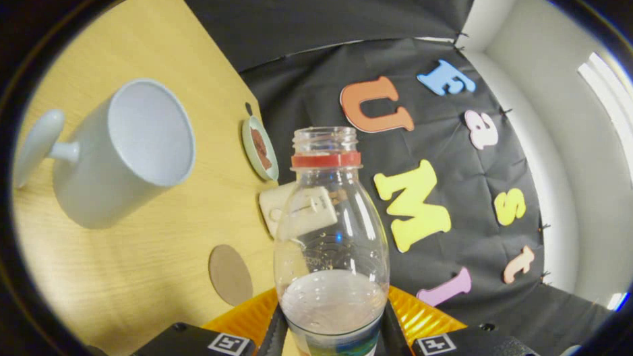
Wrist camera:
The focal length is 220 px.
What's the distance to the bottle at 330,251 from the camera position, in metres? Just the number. 0.089
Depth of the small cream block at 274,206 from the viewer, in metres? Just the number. 0.470
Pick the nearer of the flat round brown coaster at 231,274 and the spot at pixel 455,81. flat round brown coaster at 231,274
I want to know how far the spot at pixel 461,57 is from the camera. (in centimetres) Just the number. 106.0
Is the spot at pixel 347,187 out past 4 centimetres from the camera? Yes.
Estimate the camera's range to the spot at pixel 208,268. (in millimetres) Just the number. 259
